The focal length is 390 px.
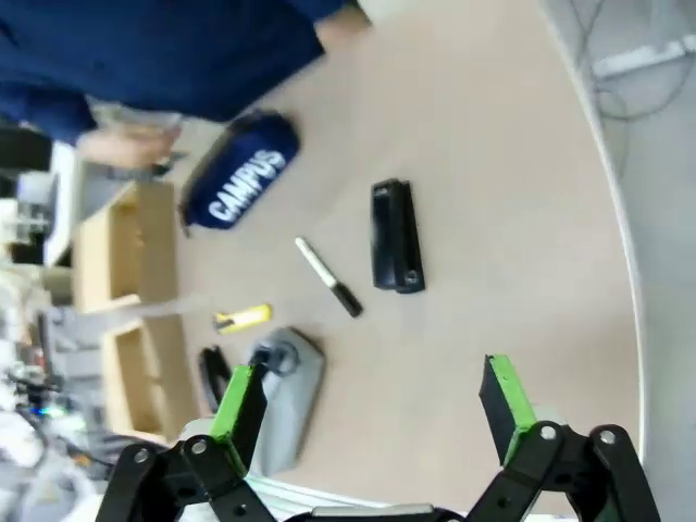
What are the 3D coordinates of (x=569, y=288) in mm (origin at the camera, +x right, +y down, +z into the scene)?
(198, 18, 316)

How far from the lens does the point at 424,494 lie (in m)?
0.401

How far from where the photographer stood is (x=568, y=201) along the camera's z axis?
31.6cm

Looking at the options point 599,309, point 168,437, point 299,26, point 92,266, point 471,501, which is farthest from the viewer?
point 92,266

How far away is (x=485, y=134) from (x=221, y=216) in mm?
405

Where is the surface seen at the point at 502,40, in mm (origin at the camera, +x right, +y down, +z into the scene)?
(162, -239, 345)

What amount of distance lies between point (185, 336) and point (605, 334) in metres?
0.682

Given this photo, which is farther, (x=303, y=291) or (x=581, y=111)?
(x=303, y=291)

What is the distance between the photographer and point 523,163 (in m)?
0.341

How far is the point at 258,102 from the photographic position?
60.5cm

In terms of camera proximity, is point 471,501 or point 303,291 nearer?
point 471,501

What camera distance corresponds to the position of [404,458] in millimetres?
418

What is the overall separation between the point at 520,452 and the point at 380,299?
357 mm

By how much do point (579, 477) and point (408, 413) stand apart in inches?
13.93

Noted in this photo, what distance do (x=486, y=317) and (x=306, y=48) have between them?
1.583ft

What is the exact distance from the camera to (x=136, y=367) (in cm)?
77.6

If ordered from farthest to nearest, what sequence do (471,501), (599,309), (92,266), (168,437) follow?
(92,266)
(168,437)
(471,501)
(599,309)

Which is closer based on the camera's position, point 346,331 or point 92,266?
point 346,331

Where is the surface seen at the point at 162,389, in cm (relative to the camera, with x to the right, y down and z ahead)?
(-33.5, 21.8, 63.8)

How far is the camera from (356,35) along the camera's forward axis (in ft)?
1.541

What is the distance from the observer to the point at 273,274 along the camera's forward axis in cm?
55.2

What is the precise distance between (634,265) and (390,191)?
0.246 meters

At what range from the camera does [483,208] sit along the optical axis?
0.368 m
